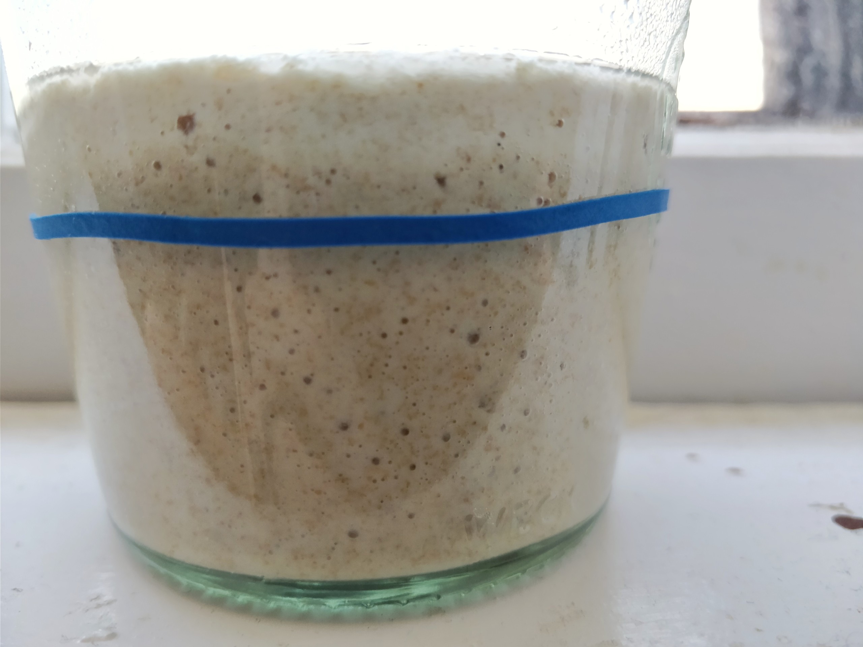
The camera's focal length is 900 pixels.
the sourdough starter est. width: 84mm
